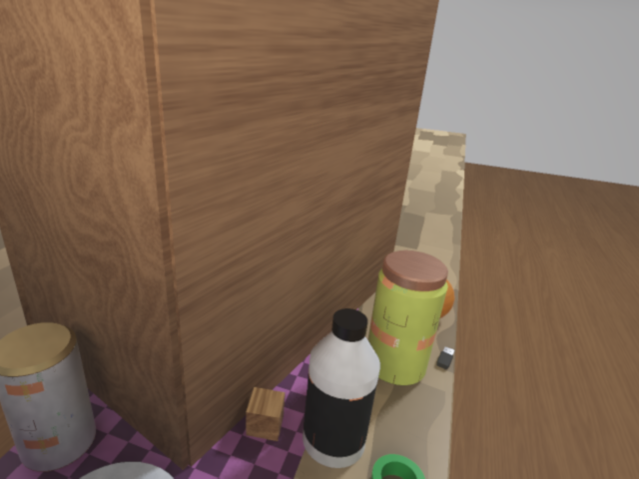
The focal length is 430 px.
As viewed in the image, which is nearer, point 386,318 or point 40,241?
point 40,241

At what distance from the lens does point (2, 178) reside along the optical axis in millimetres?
397

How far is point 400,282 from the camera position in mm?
453

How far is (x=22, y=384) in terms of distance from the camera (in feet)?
1.046

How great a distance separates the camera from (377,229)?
61.2cm

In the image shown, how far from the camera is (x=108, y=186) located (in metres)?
0.295

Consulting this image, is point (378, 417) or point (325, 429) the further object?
point (378, 417)

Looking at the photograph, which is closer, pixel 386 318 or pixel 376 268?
pixel 386 318

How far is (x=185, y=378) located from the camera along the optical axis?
0.341m

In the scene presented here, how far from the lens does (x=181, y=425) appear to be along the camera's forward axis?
1.187 feet

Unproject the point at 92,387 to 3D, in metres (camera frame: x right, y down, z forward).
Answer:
(-0.248, 0.162, 0.447)

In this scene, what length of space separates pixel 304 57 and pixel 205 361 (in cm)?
26.8

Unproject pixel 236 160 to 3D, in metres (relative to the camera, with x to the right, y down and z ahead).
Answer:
(-0.063, -0.059, 0.315)

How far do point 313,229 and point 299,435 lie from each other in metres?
0.212

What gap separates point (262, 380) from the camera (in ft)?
1.494

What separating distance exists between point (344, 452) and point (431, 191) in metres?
0.882

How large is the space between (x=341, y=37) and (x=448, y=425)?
407mm
